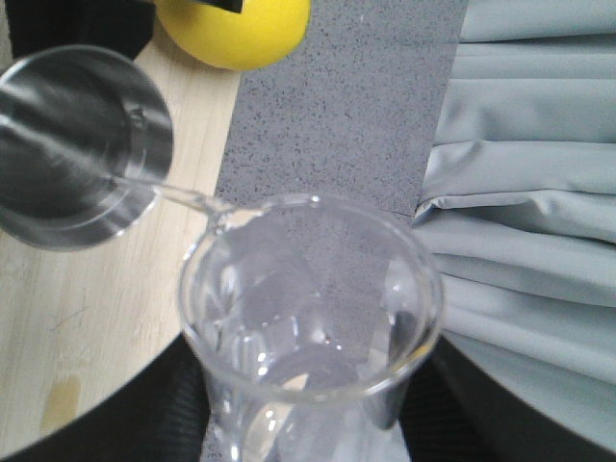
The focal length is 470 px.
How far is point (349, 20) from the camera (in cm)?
38.5
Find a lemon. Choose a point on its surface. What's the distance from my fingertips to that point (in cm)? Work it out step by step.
Where the fingertips would meet: at (314, 348), depth ≈ 11.7 cm
Lemon: at (244, 40), depth ≈ 21.0 cm
Ahead = object depth − fingertip depth = 21.0 − 11.7 = 9.3 cm
Right of the fingertips ≈ -3.0 cm
Down from the fingertips ≈ -11.2 cm
Distance = √(ahead² + right² + down²) = √(9.3² + (-3.0)² + (-11.2)²) = 14.9 cm
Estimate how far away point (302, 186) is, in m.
0.385
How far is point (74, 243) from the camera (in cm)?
11.2
